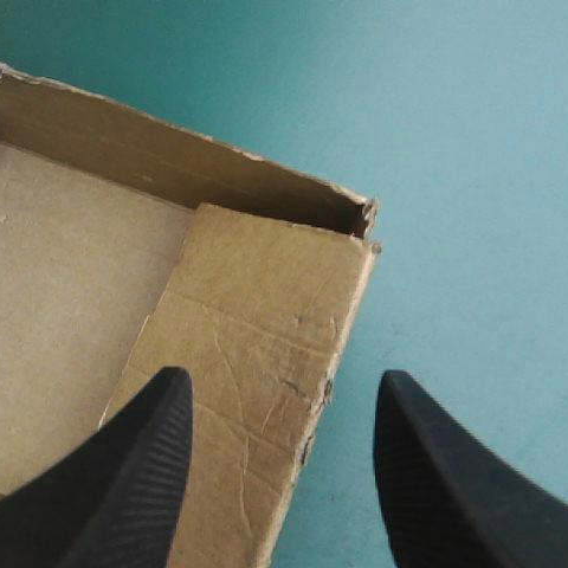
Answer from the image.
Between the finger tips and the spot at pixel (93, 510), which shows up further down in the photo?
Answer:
the spot at pixel (93, 510)
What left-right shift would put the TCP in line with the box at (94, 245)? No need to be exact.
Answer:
104 mm to the left
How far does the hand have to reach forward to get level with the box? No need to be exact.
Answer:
202 mm
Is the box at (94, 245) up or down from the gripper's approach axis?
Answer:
down
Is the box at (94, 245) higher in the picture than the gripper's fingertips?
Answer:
yes
